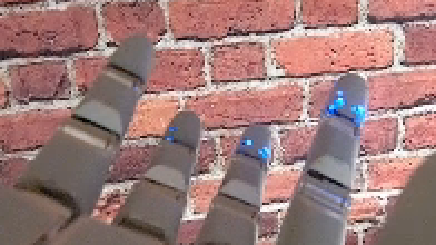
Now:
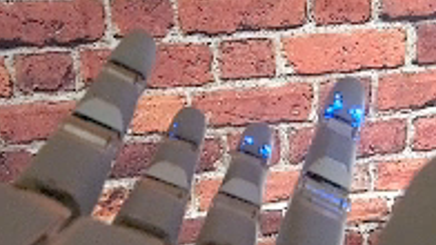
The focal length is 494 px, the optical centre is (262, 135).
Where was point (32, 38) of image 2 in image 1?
[26, 49]
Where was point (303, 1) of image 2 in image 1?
[291, 5]
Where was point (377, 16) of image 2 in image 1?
[364, 18]
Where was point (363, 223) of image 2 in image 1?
[357, 223]
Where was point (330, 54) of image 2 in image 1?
[319, 56]
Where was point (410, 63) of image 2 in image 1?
[398, 63]
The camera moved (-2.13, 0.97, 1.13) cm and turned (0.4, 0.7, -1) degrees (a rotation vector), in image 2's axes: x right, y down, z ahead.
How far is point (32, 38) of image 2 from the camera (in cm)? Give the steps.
Same point in image 1: (26, 49)
Lens distortion: small, but non-square pixels can throw off triangulation
Estimated depth ≈ 68.8 cm
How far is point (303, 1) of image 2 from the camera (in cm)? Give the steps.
Same point in image 1: (291, 5)
Lens distortion: small, but non-square pixels can throw off triangulation
Estimated depth ≈ 69.4 cm
